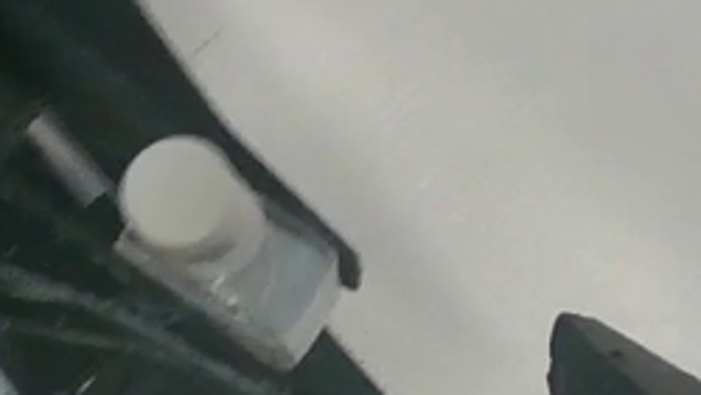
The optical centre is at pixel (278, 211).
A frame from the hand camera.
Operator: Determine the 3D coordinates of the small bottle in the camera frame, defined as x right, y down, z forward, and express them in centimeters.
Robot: (-0.7, 0.6, 16.6)
